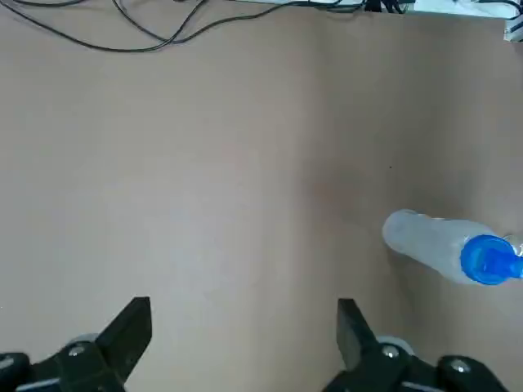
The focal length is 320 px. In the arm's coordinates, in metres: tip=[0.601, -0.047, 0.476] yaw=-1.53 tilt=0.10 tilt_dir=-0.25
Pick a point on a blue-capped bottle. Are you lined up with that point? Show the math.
Blue-capped bottle: pixel (460, 248)
Going straight down, the gripper lands at: (256, 218)
Gap right in the image ~ 0.270 m
Gap up in the image ~ -0.022 m
Image right, in the arm's axes = (cos(yaw), sin(yaw)) = (cos(-1.53), sin(-1.53)) = (0.041, -0.999)
Image up, in the arm's axes = (-sin(yaw), cos(yaw)) = (0.999, 0.041)
Move = gap right * image right + gap up * image up = 0.270 * (0.041, -0.999) + (-0.022) * (0.999, 0.041) = (-0.011, -0.271) m
New position = tip + move = (0.601, -0.047) + (-0.011, -0.271) = (0.590, -0.318) m
Distance to move = sqrt((-0.011)**2 + (-0.271)**2) = 0.271 m
Lined up (within 0.02 m)? 0.271 >= 0.02, so no
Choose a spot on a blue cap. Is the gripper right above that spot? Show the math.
Blue cap: pixel (491, 261)
Going straight down, the gripper lands at: (256, 218)
Gap right in the image ~ 0.289 m
Gap up in the image ~ -0.032 m
Image right, in the arm's axes = (cos(yaw), sin(yaw)) = (cos(-1.53), sin(-1.53)) = (0.041, -0.999)
Image up, in the arm's axes = (-sin(yaw), cos(yaw)) = (0.999, 0.041)
Move = gap right * image right + gap up * image up = 0.289 * (0.041, -0.999) + (-0.032) * (0.999, 0.041) = (-0.020, -0.290) m
New position = tip + move = (0.601, -0.047) + (-0.020, -0.290) = (0.581, -0.337) m
Distance to move = sqrt((-0.020)**2 + (-0.290)**2) = 0.291 m
Lined up (within 0.02 m)? 0.291 >= 0.02, so no
